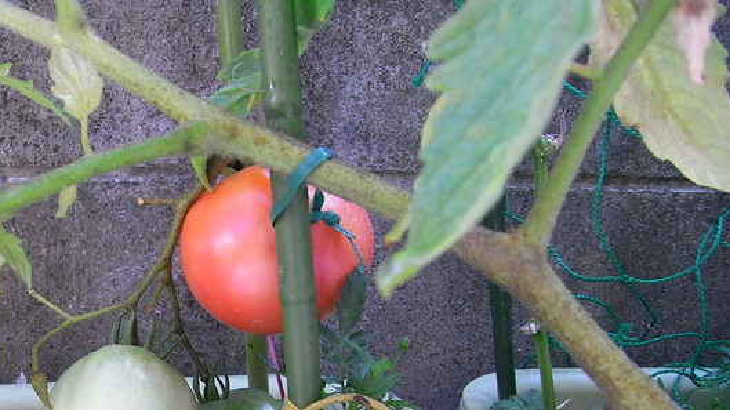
camera to the point at (244, 304) longer than camera to the green plastic tie near (300, 178)? Yes or no?
=> yes
What depth would a depth sensor at the camera report for the ripe red tomato near (253, 251) in cm?
=> 51.8
Give the depth of the point at (297, 198) relative to the camera. (Unit: cm)
=> 48.2
